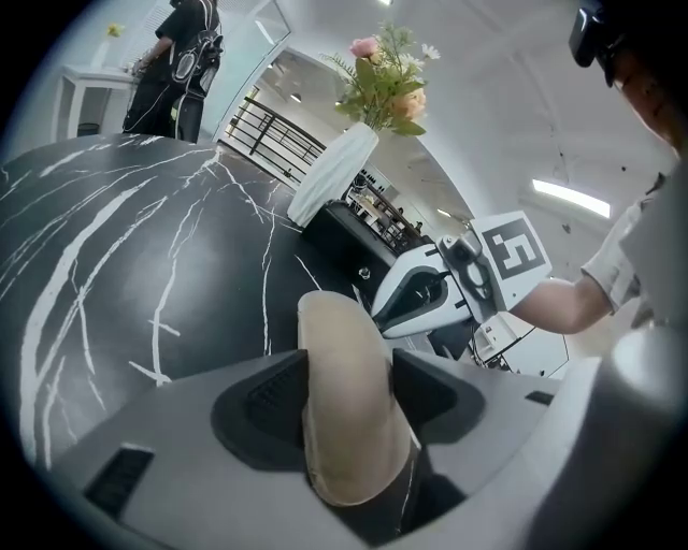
The actual distance between the case at [342, 365] and the point at [381, 249] is close to 254 millimetres.
The actual distance between the point at [276, 210] and the point at [286, 242] is close to 94 millimetres.
The actual distance between the point at [229, 286] and the point at [342, 320] is close to 106 millimetres.
The actual distance between the point at [370, 142] and the point at [297, 263] is close to 228 millimetres.
Seen from the camera, the case at [342, 365] lies at a depth of 85 millimetres.
Looking at the point at [370, 142] and the point at [276, 210], what sits nearer the lens is the point at [370, 142].
